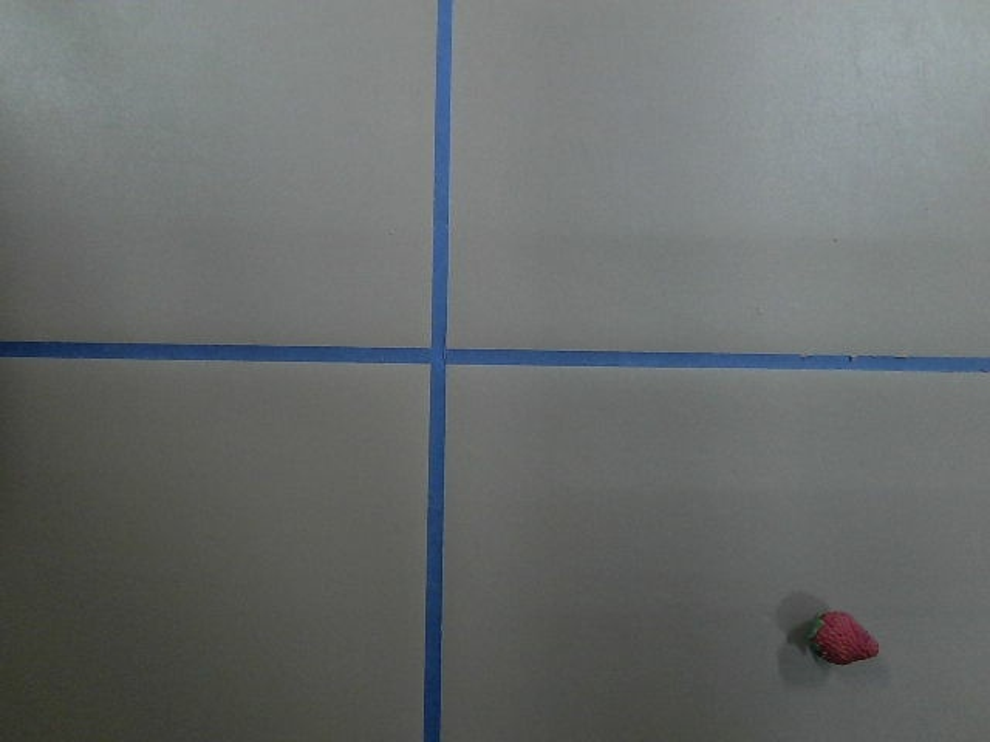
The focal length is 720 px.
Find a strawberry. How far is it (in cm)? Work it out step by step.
Pixel: (837, 637)
Edges: (825, 659), (857, 624)
Apparent size = sqrt((857 - 825)^2 + (659 - 624)^2) = 47 px
Real size: about 2.8 cm
Distance = focal length * real size / apparent size = 720 * 2.8 / 47 = 42.9 cm
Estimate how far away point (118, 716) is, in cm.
42.1
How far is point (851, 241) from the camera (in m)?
0.474
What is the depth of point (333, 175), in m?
0.462
